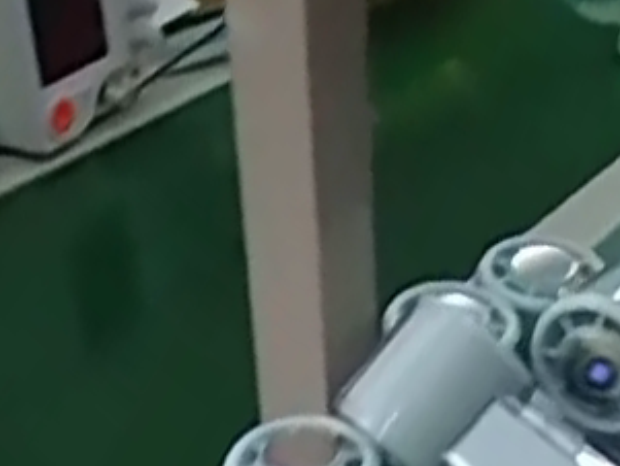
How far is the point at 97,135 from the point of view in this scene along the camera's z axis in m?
0.89

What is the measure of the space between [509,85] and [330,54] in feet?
2.39

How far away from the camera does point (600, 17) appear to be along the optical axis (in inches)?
46.12

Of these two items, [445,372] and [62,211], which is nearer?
[445,372]

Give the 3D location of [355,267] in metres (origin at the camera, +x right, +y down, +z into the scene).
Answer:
(0.019, 0.014, 0.557)

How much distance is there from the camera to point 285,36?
1.635ft

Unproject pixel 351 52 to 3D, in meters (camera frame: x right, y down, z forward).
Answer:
(0.016, -0.068, 0.515)

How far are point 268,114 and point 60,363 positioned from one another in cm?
44.8

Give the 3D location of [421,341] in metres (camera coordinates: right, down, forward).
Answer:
(0.041, 0.040, 0.500)

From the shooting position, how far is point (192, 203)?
91.7 cm

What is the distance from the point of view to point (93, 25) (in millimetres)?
875

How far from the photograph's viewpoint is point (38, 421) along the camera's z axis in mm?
915

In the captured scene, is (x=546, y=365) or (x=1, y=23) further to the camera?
(x=1, y=23)

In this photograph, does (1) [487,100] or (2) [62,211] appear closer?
(2) [62,211]

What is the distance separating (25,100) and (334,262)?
37.7 centimetres

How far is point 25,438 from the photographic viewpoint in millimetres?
910

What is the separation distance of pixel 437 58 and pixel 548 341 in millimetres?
749

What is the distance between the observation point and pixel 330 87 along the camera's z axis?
51.3 cm

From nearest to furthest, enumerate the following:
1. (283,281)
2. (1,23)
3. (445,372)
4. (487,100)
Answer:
(445,372) < (283,281) < (1,23) < (487,100)

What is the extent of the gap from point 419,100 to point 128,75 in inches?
16.60

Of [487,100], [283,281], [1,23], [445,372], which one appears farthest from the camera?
[487,100]

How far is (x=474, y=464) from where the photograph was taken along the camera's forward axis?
0.49m

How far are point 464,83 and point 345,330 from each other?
0.72 meters
